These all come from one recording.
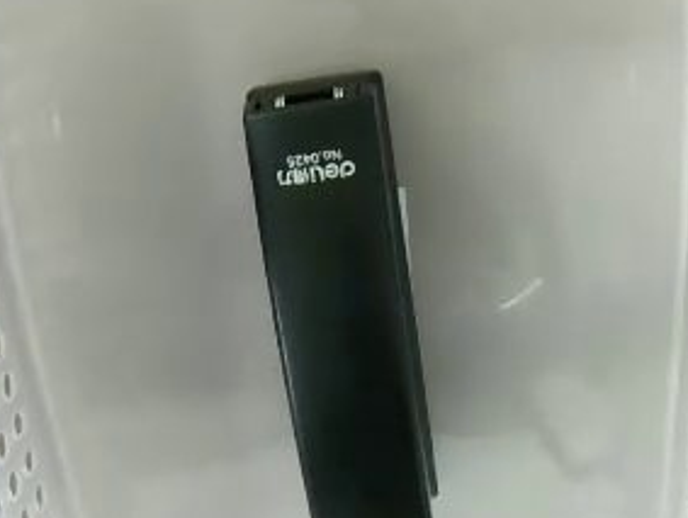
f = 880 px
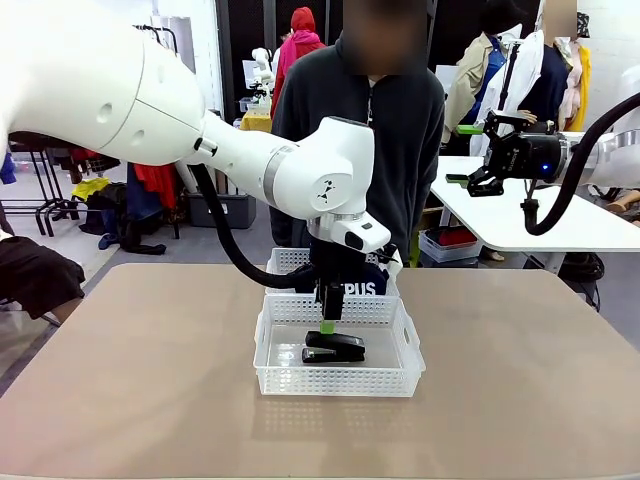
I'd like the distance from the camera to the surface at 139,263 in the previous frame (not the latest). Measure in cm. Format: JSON {"estimate_cm": 22.9}
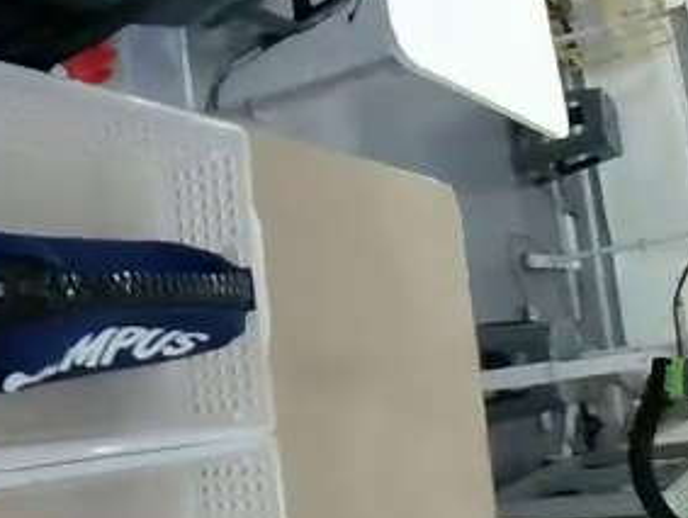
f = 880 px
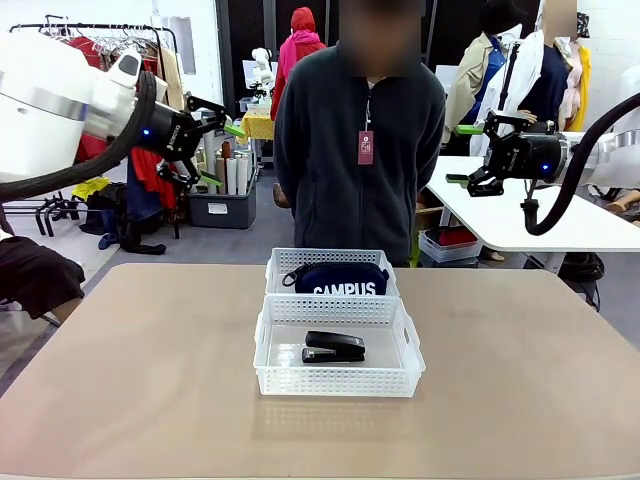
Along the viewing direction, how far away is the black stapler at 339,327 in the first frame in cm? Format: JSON {"estimate_cm": 18.5}
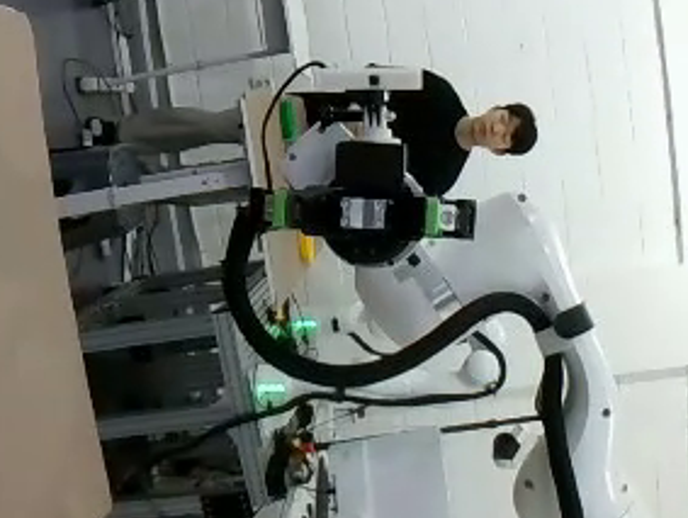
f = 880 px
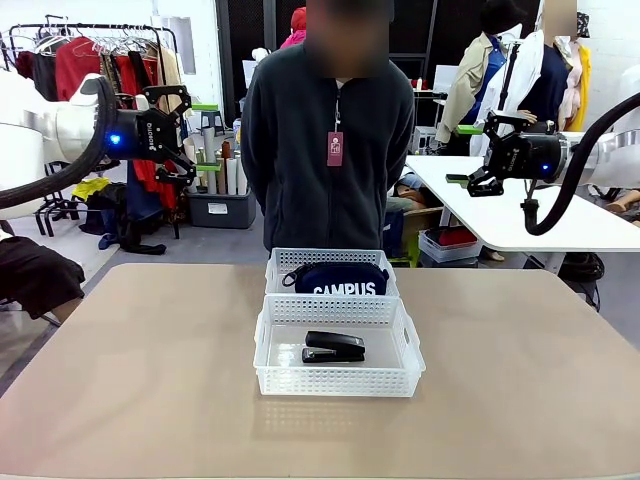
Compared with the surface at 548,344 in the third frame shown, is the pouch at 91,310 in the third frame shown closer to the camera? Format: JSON {"estimate": true}
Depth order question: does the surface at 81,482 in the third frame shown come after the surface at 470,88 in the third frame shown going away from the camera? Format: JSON {"estimate": false}
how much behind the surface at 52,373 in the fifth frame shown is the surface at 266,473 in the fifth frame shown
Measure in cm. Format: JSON {"estimate_cm": 148.2}
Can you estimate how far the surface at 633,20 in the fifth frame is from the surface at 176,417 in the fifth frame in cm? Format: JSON {"estimate_cm": 236.3}
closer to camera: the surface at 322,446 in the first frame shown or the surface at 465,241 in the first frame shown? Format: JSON {"estimate": "surface at 322,446 in the first frame shown"}
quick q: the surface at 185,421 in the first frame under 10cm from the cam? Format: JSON {"estimate": false}
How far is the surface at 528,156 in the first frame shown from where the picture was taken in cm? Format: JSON {"estimate_cm": 21.9}
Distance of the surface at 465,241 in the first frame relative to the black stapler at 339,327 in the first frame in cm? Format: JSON {"estimate_cm": 5.6}
